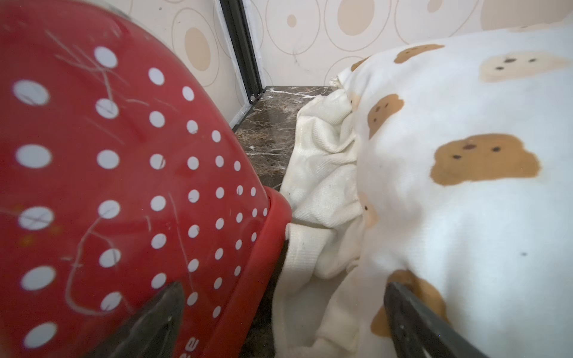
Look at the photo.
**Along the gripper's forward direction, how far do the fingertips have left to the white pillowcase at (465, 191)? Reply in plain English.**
The approach-axis offset between the TCP and the white pillowcase at (465, 191) is 2.0 cm.

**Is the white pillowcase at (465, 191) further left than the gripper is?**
no

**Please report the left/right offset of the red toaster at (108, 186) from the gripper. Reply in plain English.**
Seen from the wrist camera, the red toaster at (108, 186) is offset from the fingertips by 6.4 cm to the left.

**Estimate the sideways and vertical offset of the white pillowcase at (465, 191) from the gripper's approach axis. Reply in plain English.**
The sideways and vertical offset from the gripper's axis to the white pillowcase at (465, 191) is 8.6 cm to the right and 4.0 cm up.

